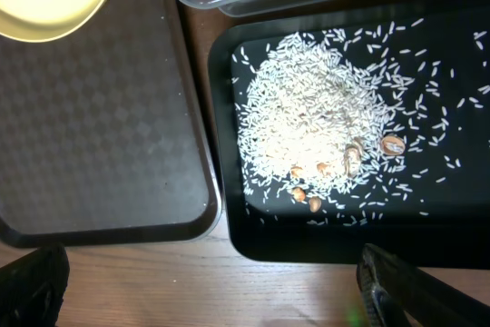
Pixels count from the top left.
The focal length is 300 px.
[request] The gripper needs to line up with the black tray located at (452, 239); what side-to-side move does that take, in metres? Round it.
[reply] Right 0.20 metres.
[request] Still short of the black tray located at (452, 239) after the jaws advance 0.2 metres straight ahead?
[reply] No.
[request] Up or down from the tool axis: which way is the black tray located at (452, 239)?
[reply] Down.
